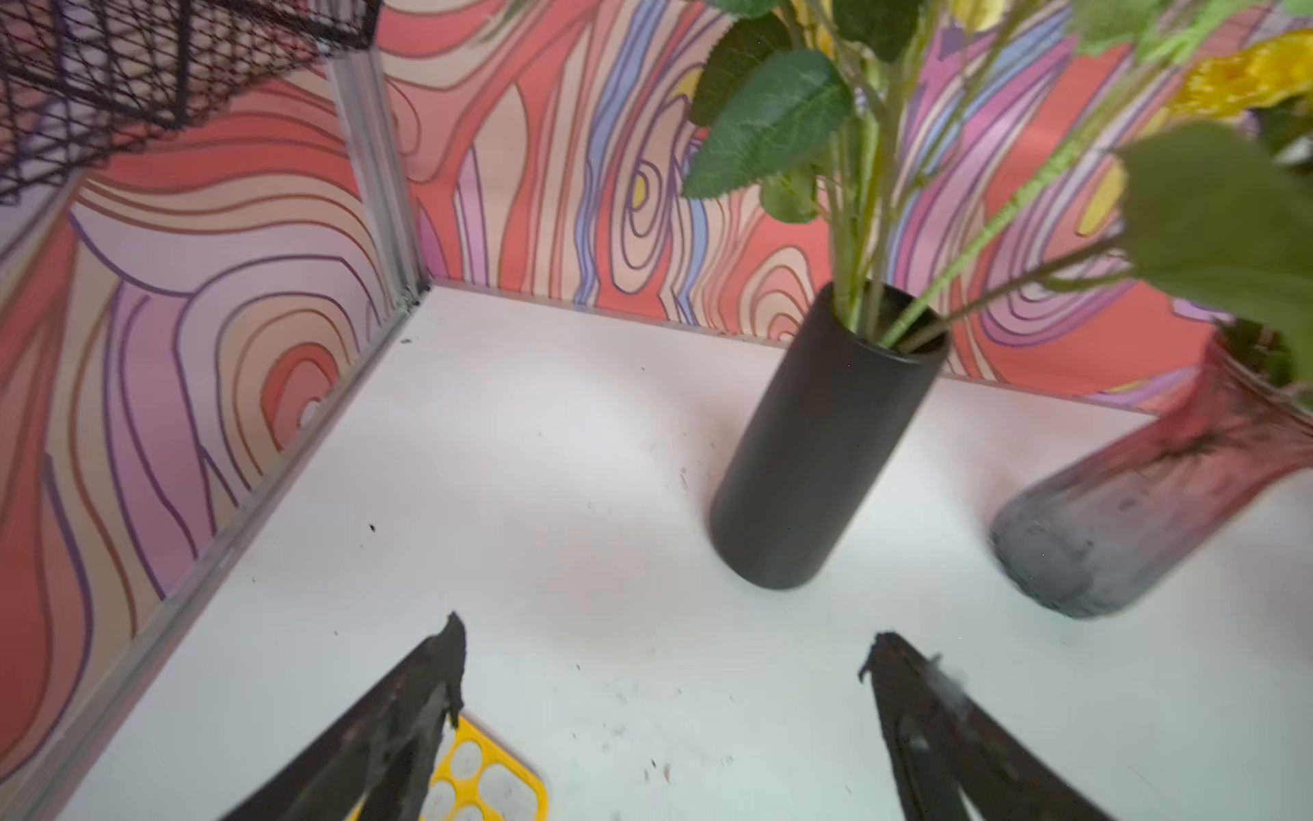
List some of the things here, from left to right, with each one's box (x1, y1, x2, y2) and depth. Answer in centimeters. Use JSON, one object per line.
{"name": "yellow plastic grid", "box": [347, 717, 548, 821], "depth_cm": 24.6}
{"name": "black cylindrical vase", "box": [709, 285, 950, 589], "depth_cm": 24.1}
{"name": "red glass vase", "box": [991, 335, 1313, 618], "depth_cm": 34.5}

